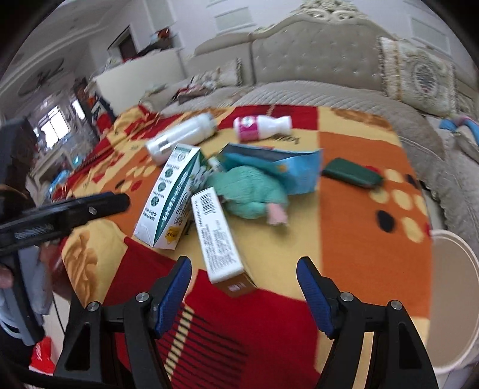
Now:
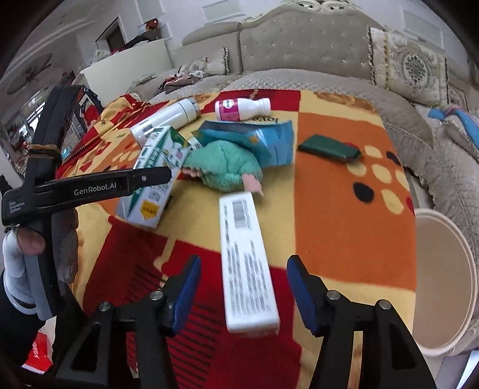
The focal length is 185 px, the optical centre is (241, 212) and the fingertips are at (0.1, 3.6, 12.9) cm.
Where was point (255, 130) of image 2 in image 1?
[284, 159]
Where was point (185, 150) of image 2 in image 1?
[207, 173]
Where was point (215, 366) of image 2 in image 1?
out of view
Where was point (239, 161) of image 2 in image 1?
[265, 189]
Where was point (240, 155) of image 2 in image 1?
[266, 183]
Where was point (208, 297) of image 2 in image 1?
[233, 330]
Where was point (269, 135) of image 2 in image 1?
[298, 164]
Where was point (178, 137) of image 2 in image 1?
[204, 161]
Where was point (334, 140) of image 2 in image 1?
[356, 165]
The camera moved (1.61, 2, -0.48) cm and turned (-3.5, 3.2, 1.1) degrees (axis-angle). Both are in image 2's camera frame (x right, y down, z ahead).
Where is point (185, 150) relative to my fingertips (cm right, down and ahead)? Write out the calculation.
Same point in image 1: (207, 173)
Lens distortion: too large to triangulate
Estimated depth: about 21.5 cm
Right of the camera: about -7.0 cm
Down from the camera: about -7.8 cm
Offset = (right, down, depth) - fingertips = (-7.0, -7.8, 21.5) - (0.1, 3.6, 12.9) = (-7.1, -11.4, 8.6) cm
Would closing now pinch that exact spot? no
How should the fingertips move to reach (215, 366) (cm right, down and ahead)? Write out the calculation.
Same point in image 1: out of view, so can't triangulate
Estimated depth: about 11.1 cm
Right of the camera: about -2.1 cm
Down from the camera: about 12.5 cm
Offset = (right, down, depth) - fingertips = (-2.1, 12.5, 11.1) - (0.1, 3.6, 12.9) = (-2.2, 8.9, -1.8) cm
Would closing now pinch that exact spot? no
